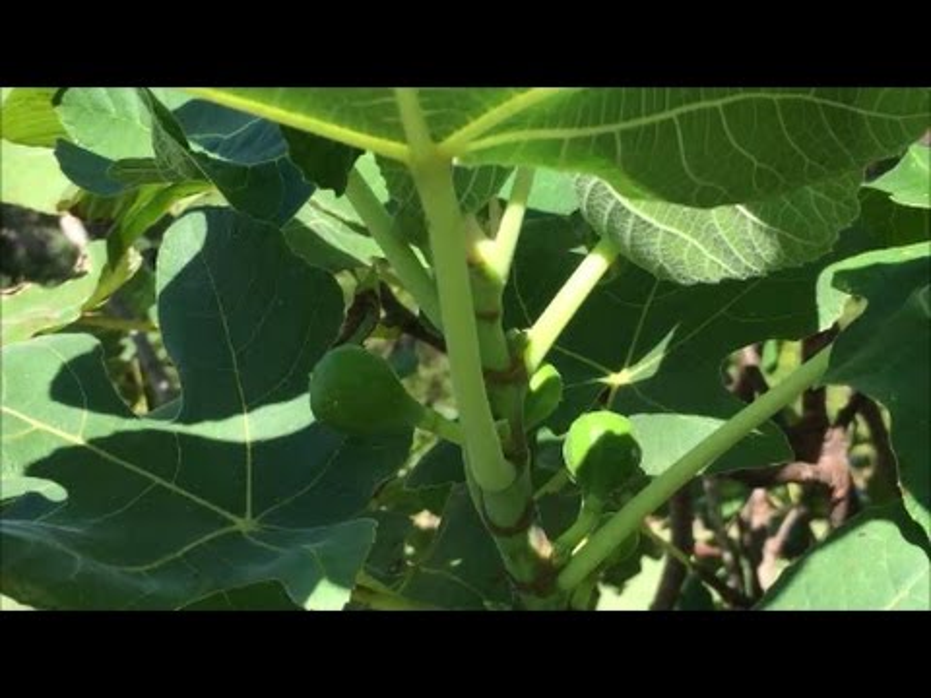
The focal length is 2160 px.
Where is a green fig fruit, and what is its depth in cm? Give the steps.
Position in the image: (361, 394)
Opposite edges: (315, 371), (419, 421)
Span in pixels = √((419 - 315)² + (421 - 371)²) = 115 px
Real span ≈ 3.1 cm
Depth = focal length × real span / span in pixels = 2160 × 3.1 / 115 = 58.2 cm
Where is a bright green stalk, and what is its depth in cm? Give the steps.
Position in the image: (689, 470)
Opposite edges: (557, 580), (829, 351)
Span in pixels = √((829 - 557)² + (580 - 351)²) = 356 px
Real span ≈ 10.1 cm
Depth = focal length × real span / span in pixels = 2160 × 10.1 / 356 = 61.3 cm
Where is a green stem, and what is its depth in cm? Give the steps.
Position in the image: (454, 299)
Opposite edges: (412, 90), (493, 489)
Span in pixels = √((493 - 412)² + (489 - 90)²) = 407 px
Real span ≈ 10.2 cm
Depth = focal length × real span / span in pixels = 2160 × 10.2 / 407 = 54.1 cm
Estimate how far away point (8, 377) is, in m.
0.678
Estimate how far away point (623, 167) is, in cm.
53.2
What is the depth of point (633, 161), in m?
0.532
